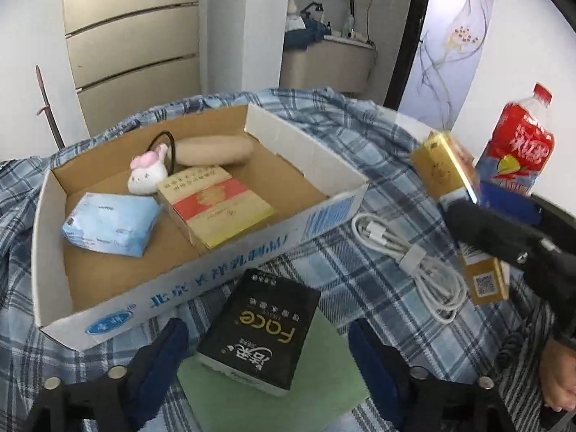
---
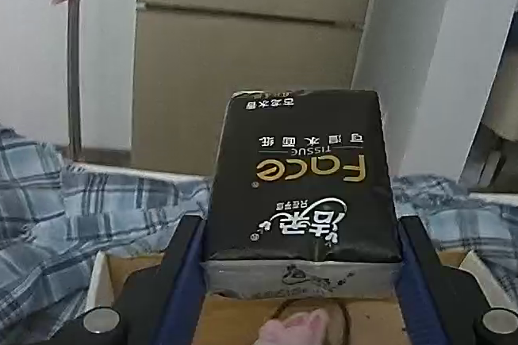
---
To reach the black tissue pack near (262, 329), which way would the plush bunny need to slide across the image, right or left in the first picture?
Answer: Right.
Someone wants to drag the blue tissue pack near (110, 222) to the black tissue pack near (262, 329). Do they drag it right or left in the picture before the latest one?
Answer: Right.
